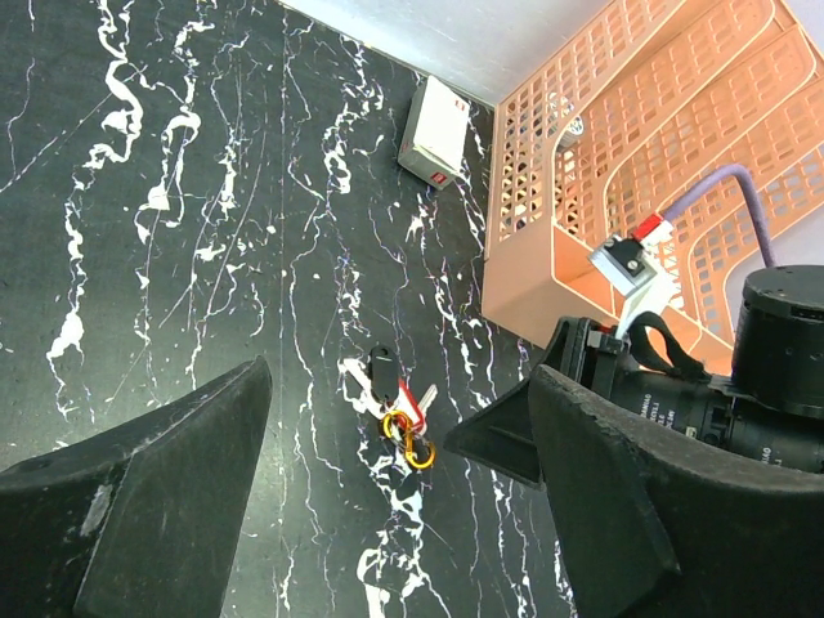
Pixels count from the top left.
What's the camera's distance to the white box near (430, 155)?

47.8 cm.

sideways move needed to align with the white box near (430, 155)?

Right 2.6 cm.

